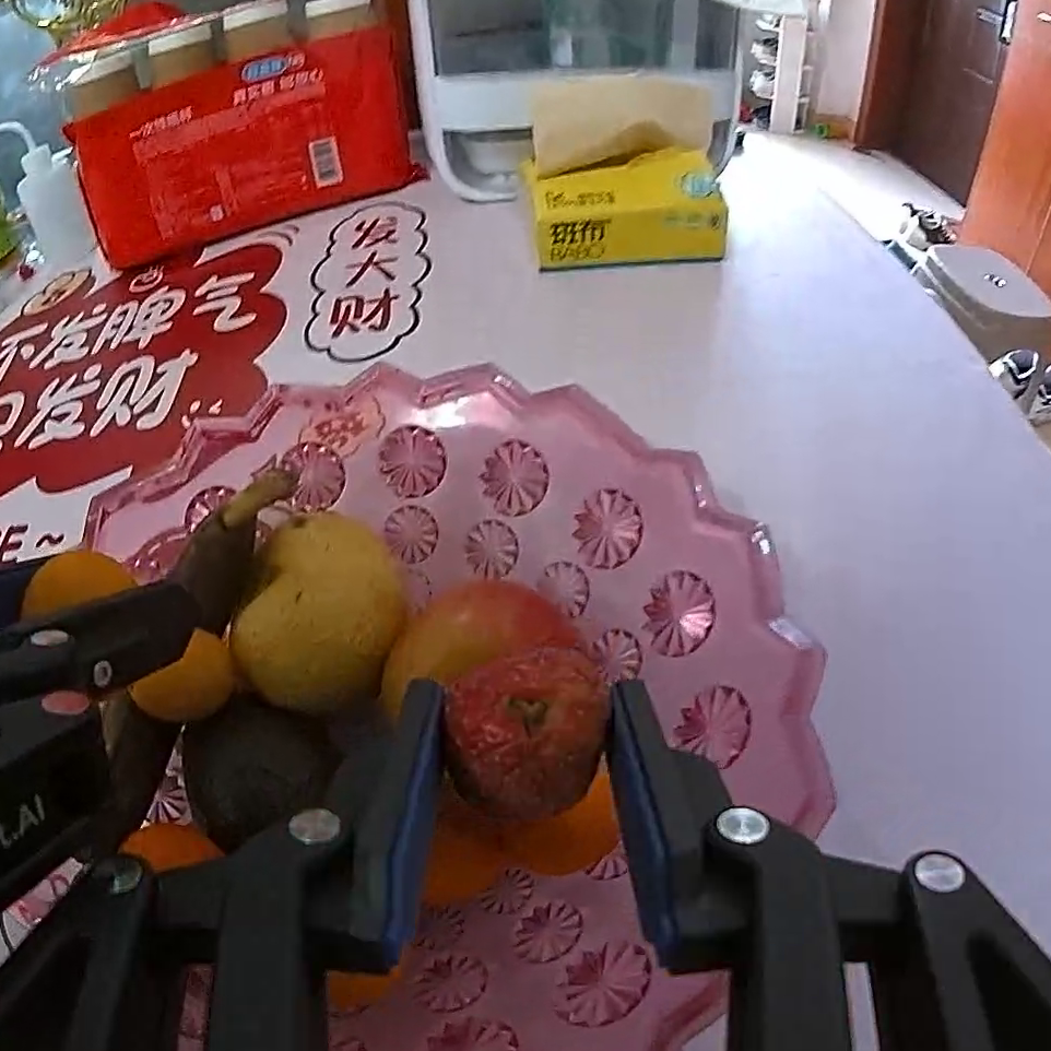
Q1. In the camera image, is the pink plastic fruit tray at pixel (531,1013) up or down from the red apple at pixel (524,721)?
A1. Down

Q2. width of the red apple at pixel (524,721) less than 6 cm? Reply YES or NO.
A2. YES

